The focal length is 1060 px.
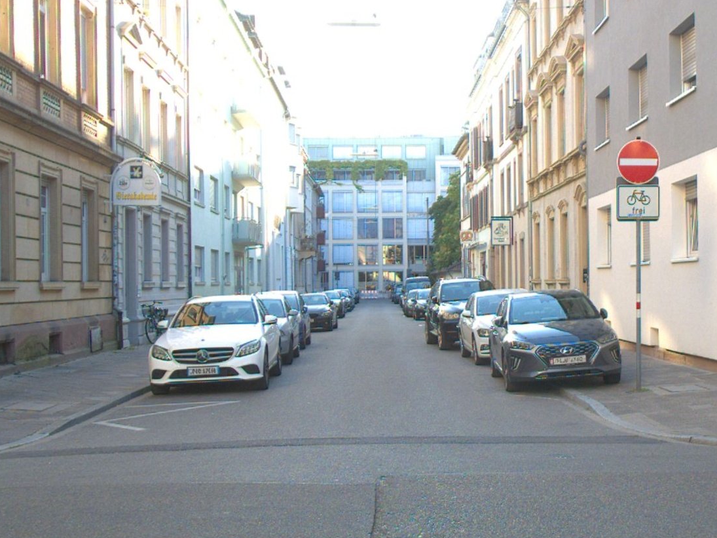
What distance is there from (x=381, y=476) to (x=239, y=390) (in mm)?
8506

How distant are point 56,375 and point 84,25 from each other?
30.1 feet

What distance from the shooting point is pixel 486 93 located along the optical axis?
2048 inches

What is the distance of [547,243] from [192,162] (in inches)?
507

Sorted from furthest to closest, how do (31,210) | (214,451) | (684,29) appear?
1. (31,210)
2. (684,29)
3. (214,451)

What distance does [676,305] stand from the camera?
18.6 m

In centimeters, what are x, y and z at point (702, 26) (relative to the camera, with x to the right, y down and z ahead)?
(561, -377, 1682)

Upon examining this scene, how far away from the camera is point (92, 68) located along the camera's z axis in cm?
2520

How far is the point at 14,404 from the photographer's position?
14.8 metres

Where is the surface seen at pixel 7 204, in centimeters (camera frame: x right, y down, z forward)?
(-620, -108, 1945)

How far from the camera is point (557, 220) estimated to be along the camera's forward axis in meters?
31.9

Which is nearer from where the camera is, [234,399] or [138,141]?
[234,399]

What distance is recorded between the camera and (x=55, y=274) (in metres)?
22.3

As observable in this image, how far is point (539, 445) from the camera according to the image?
33.5 ft

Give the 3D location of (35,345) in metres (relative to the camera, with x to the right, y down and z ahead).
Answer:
(-5.96, 1.35, 20.29)

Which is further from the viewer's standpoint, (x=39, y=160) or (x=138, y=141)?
(x=138, y=141)

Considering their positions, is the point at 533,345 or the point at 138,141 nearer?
the point at 533,345

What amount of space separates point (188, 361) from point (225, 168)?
29.2 meters

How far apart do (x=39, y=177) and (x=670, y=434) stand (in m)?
14.1

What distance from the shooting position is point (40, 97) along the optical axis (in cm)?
2100

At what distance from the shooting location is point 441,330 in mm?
27514

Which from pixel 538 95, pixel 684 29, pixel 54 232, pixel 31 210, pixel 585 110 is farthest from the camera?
pixel 538 95

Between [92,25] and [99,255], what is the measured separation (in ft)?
16.7
